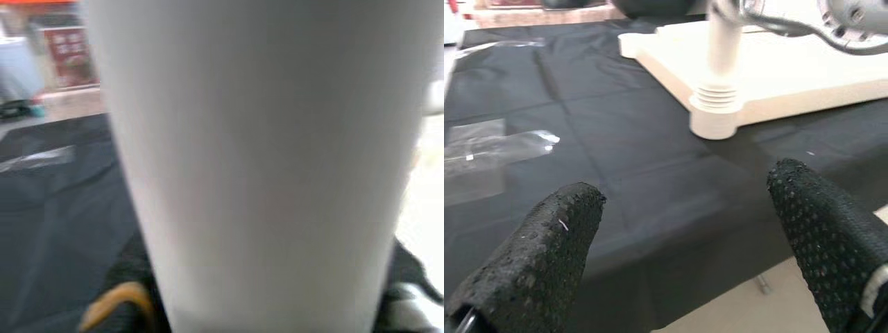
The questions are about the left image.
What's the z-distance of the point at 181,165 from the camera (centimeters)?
4.5
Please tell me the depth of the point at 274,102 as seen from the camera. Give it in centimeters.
3.9
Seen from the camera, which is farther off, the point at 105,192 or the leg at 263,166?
point at 105,192
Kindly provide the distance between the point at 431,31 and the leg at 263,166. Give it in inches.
1.2
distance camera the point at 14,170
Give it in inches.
18.0
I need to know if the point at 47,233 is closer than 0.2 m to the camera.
No
